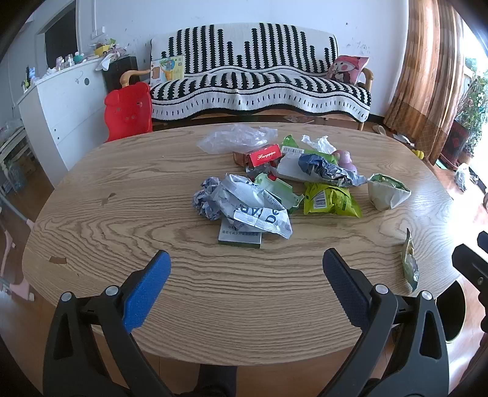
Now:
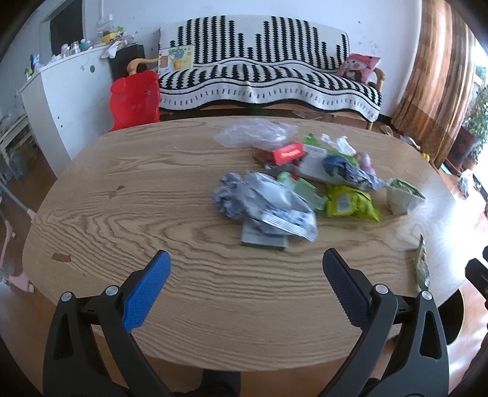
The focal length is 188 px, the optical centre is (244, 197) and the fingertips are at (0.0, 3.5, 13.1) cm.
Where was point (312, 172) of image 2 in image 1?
[289, 171]
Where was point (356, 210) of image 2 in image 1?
[333, 206]
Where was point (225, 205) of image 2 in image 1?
[203, 206]
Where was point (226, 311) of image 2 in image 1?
[203, 306]
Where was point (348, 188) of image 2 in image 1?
[326, 185]
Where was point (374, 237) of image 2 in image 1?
[356, 233]
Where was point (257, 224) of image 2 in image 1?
[231, 222]
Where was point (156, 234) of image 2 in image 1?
[143, 236]
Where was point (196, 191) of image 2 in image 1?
[180, 195]
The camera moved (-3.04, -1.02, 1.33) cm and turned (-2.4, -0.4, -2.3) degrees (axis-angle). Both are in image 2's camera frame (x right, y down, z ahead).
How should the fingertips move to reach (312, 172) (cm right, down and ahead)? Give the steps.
Match in image 1: (289, 171)
Lens distortion: too large to triangulate
Estimated depth ≈ 29.1 cm
Right of the camera ≈ 11.2 cm
Down from the camera ≈ -4.2 cm
From the fingertips = (right, down, depth) − fingertips = (11.2, -4.2, 29.1) − (0.0, 3.5, 13.1) = (11.2, -7.7, 16.0) cm
Between the fingers? no
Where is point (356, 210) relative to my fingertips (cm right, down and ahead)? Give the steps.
Match in image 1: (333, 206)
Lens distortion: too large to triangulate
Estimated depth ≈ 23.0 cm
Right of the camera ≈ 15.8 cm
Down from the camera ≈ 1.8 cm
From the fingertips = (right, down, depth) − fingertips = (15.8, 1.8, 23.0) − (0.0, 3.5, 13.1) = (15.8, -1.7, 9.9) cm
Between the fingers? no
